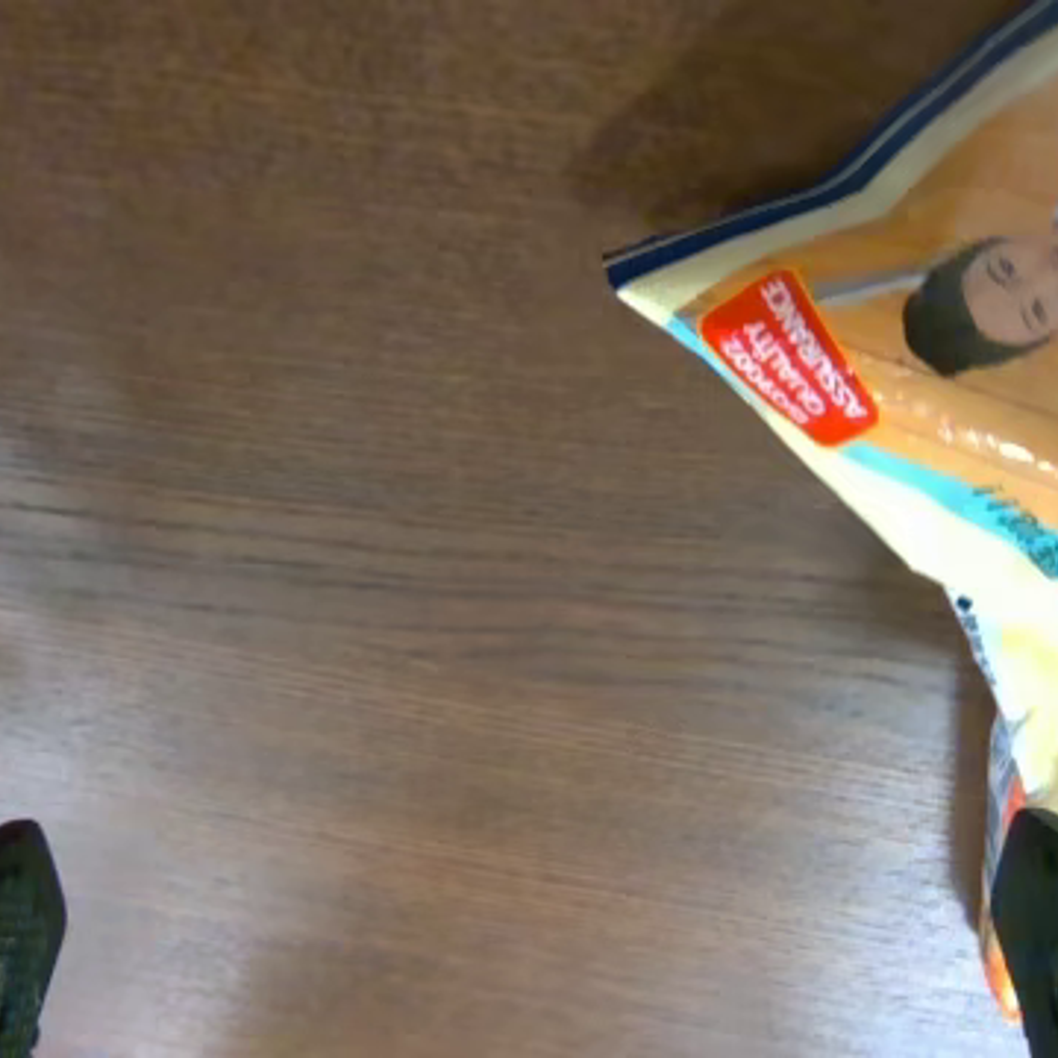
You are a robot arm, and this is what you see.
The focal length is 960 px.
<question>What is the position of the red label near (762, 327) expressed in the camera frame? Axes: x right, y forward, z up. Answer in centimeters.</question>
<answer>(3.4, 14.3, 3.1)</answer>
